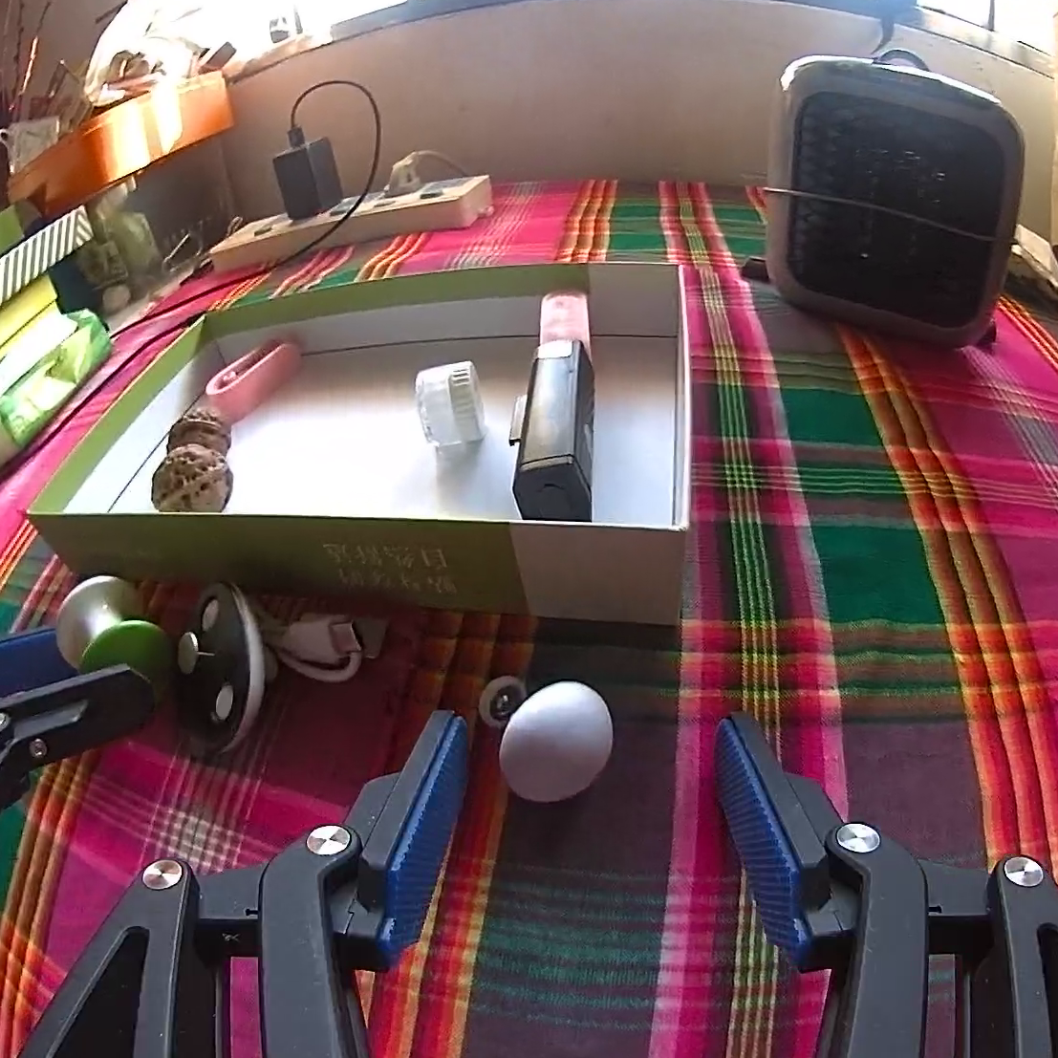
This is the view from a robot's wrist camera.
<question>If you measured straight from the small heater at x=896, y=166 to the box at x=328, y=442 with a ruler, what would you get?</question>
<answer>25.8 cm.</answer>
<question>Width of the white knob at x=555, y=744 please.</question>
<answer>2.3 cm.</answer>
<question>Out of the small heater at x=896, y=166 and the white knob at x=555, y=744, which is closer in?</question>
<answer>The white knob.</answer>
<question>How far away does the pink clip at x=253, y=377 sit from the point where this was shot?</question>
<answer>22.2 cm.</answer>
